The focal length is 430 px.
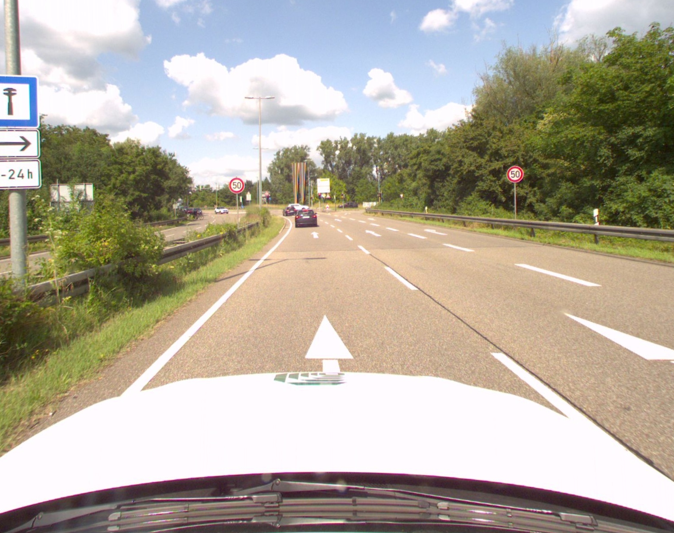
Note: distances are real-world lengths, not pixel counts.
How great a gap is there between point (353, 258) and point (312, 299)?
589 centimetres

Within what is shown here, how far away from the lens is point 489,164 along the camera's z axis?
31442 millimetres

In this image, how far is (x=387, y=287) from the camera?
8.58 metres

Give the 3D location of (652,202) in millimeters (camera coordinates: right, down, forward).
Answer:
(10790, -2223, 15649)

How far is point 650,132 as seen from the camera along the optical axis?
56.3ft

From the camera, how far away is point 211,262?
12010 millimetres

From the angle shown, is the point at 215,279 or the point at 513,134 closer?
the point at 215,279

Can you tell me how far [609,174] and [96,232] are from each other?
69.1ft

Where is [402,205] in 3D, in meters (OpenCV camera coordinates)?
(7.91, -7.45, 53.27)

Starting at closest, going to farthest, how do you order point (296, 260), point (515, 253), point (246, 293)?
point (246, 293) → point (296, 260) → point (515, 253)

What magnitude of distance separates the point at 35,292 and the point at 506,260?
35.9ft

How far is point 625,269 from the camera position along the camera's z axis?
1068 centimetres

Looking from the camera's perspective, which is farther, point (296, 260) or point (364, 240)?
point (364, 240)

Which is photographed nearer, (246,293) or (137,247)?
(137,247)

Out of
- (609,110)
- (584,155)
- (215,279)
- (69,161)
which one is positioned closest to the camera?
(215,279)

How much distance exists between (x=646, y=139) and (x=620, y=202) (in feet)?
8.71

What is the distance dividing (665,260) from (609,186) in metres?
10.5

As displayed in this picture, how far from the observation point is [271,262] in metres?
12.5

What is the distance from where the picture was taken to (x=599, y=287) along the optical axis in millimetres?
8455

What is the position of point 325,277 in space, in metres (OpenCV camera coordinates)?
(-0.28, 0.21, 9.59)

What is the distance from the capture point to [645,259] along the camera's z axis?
1203 centimetres

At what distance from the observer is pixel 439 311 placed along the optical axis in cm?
667

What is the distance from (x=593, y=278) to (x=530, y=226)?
10.1 m
